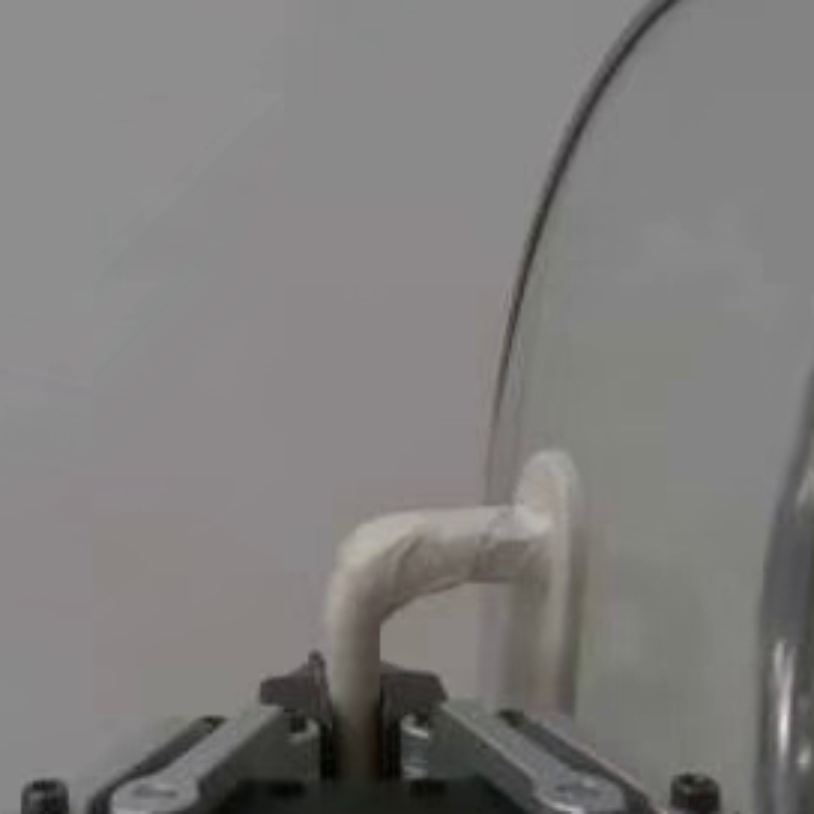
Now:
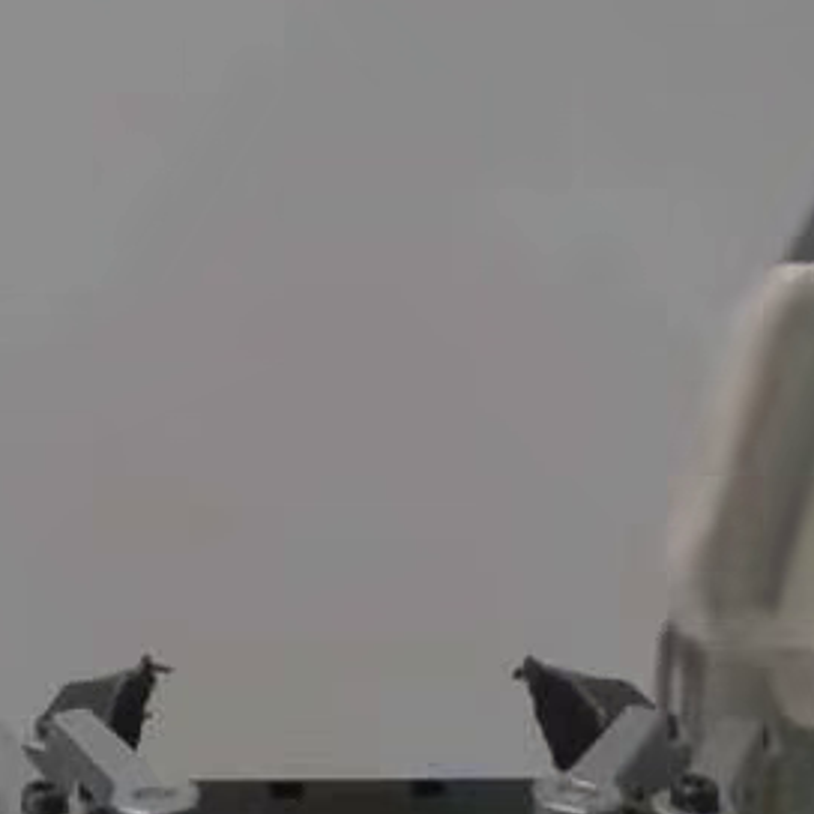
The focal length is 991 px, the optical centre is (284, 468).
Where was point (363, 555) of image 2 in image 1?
[416, 632]
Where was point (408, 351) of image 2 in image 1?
[432, 413]
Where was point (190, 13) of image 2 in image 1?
[159, 106]
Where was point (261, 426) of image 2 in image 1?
[293, 516]
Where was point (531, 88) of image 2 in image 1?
[519, 118]
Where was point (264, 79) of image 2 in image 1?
[244, 159]
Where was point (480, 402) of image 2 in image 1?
[515, 454]
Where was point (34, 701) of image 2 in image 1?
out of view
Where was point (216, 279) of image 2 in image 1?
[225, 373]
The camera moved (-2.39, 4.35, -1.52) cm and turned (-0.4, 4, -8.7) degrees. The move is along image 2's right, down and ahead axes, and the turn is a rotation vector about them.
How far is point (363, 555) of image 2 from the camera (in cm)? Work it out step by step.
Same point in image 1: (416, 632)
Lens distortion: small
With the camera's turn undone = (416, 632) rotated by (0.4, -4, 8.7) degrees = (321, 637)
Parallax in y = 637 - 555 = 82 px
Pixels from centre = 637 - 468 = 169 px
Depth = (focal length * move down - pixels from centre * move ahead) / parallax = (991 * 4.35 - 169 * (-1.52)) / 82 = (4310.85 - (-256.88)) / 82 = 4567.73 / 82 = 55.7 cm
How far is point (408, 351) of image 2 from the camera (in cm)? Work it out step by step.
Same point in image 1: (432, 413)
Lens distortion: small
With the camera's turn undone = (432, 413) rotated by (0.4, -4, 8.7) degrees = (369, 424)
Parallax in y = 424 - 351 = 73 px
Pixels from centre = 424 - 468 = -44 px
Depth = (focal length * move down - pixels from centre * move ahead) / parallax = (991 * 4.35 - (-44) * (-1.52)) / 73 = (4310.85 - 66.88) / 73 = 4243.97 / 73 = 58.1 cm
